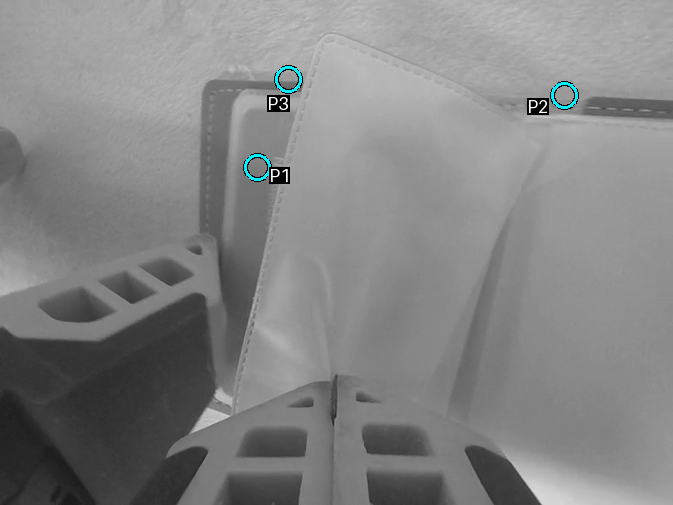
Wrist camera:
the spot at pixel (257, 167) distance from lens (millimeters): 120
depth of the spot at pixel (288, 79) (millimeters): 119
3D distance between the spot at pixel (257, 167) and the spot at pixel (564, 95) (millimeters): 81
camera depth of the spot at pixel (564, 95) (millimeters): 96
